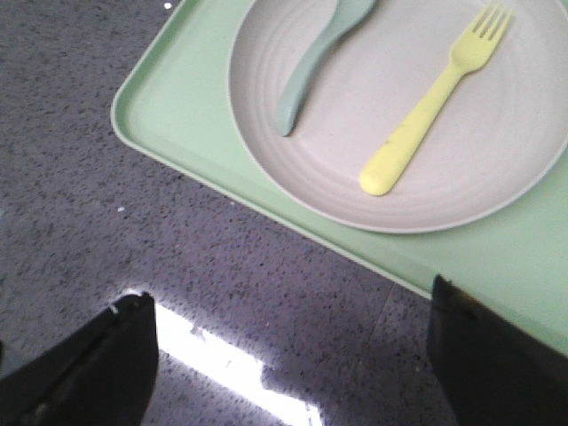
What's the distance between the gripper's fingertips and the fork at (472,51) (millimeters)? 274 millimeters
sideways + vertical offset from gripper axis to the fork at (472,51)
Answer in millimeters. 131 millimeters to the right, then 62 millimeters up
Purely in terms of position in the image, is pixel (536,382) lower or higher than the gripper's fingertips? lower
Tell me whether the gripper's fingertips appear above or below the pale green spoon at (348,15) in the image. below
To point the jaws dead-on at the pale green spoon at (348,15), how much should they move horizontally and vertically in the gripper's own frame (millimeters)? 45 millimeters to the right, then 86 millimeters up
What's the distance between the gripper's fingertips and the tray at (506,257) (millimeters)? 203 millimeters
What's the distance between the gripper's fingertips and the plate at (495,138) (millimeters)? 237 millimeters
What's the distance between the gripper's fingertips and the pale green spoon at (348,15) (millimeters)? 276 millimeters
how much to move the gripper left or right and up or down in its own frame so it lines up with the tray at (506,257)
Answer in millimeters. 133 millimeters to the right, then 55 millimeters down
